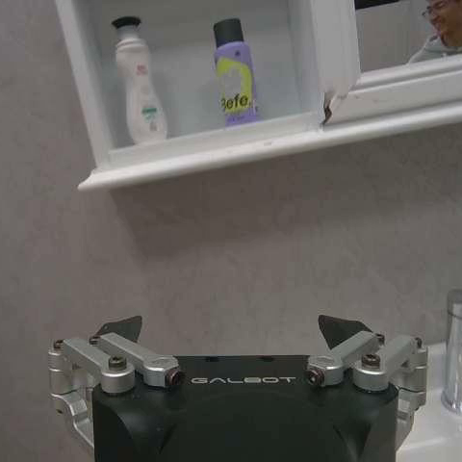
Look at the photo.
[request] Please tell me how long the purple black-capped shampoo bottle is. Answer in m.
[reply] ~0.120 meters.
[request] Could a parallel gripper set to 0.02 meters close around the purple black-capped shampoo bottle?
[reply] No.
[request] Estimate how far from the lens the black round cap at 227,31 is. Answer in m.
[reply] ~0.441 meters.
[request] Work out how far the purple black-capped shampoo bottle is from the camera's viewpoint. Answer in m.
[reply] ~0.441 meters.
